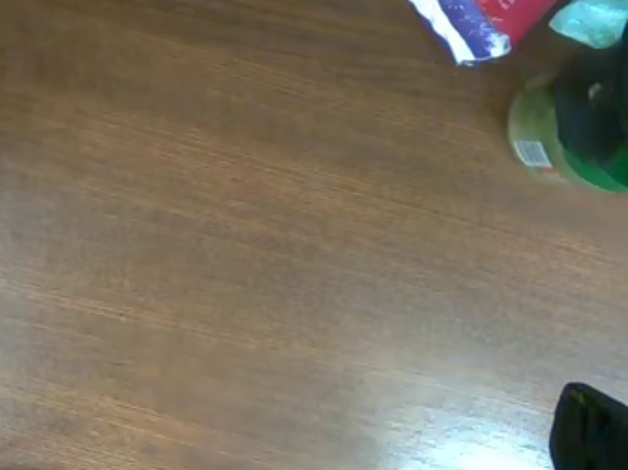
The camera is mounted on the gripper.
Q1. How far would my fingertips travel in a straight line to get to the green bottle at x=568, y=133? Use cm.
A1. 20.6

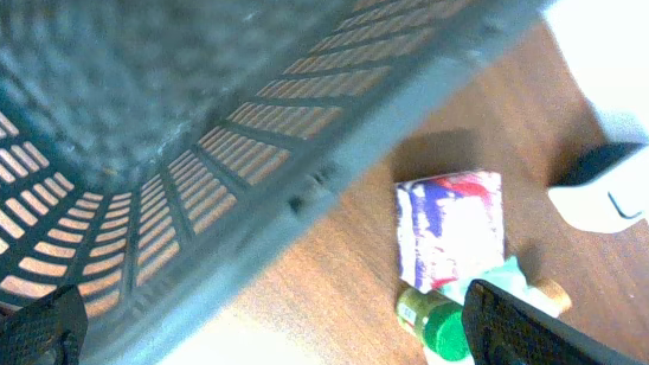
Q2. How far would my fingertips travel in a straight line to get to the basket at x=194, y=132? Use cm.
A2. 30.9

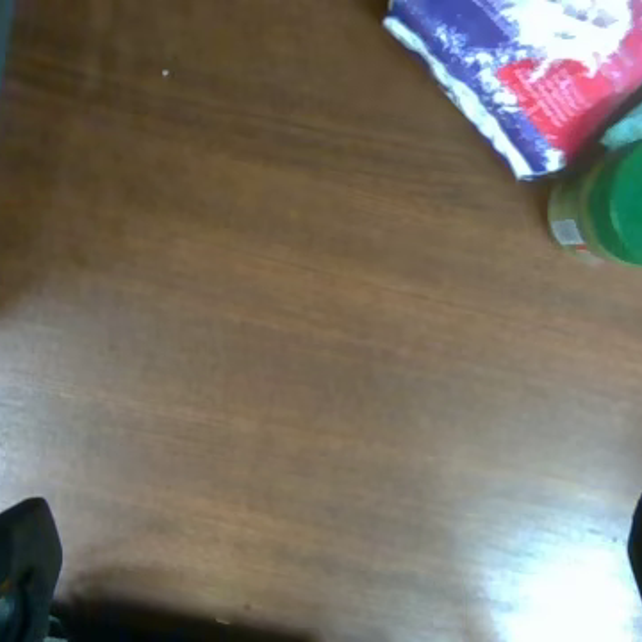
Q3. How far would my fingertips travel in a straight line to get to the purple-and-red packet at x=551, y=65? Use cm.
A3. 28.1

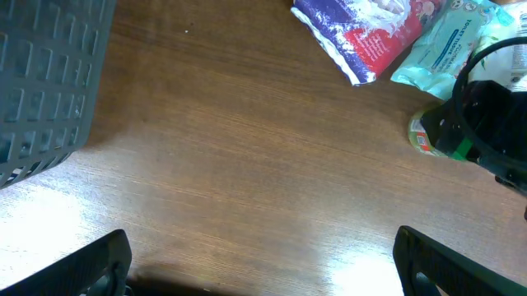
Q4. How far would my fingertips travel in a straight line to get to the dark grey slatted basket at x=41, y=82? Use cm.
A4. 25.3

